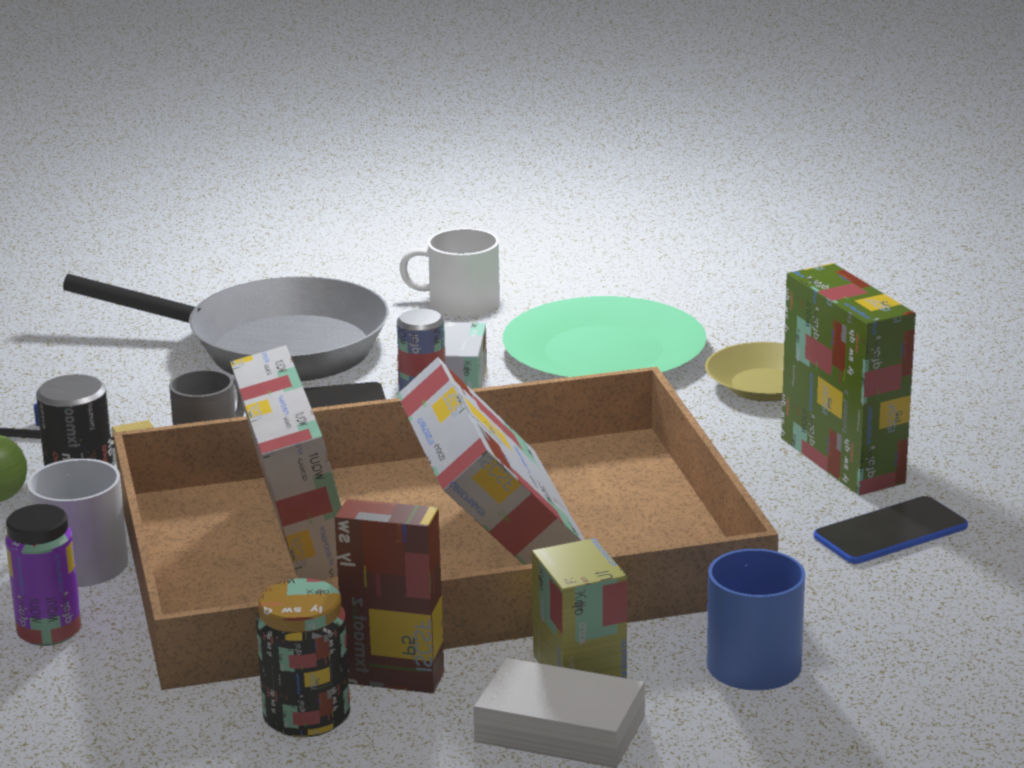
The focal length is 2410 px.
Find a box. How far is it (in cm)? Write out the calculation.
Position in the image: (391, 594)
Opposite edges: (341, 598), (441, 594)
Size in pixels = sqrt((441 - 341)**2 + (598 - 594)**2) = 100 px
Physical size ~ 9.1 cm
Depth = focal length * physical size / size in pixels = 2410 * 9.1 / 100 = 219.3 cm
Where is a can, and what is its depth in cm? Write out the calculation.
Position in the image: (74, 419)
Opposite edges: (69, 375), (77, 458)
Size in pixels = sqrt((77 - 69)**2 + (458 - 375)**2) = 83 px
Physical size ~ 9.1 cm
Depth = focal length * physical size / size in pixels = 2410 * 9.1 / 83 = 264.2 cm
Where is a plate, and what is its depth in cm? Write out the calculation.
Position in the image: (603, 336)
Opposite edges: (502, 340), (703, 329)
Size in pixels = sqrt((703 - 502)**2 + (340 - 329)**2) = 201 px
Physical size ~ 24.2 cm
Depth = focal length * physical size / size in pixels = 2410 * 24.2 / 201 = 290.2 cm
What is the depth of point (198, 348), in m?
2.926
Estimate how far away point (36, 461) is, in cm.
265.9
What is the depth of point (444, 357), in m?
2.679
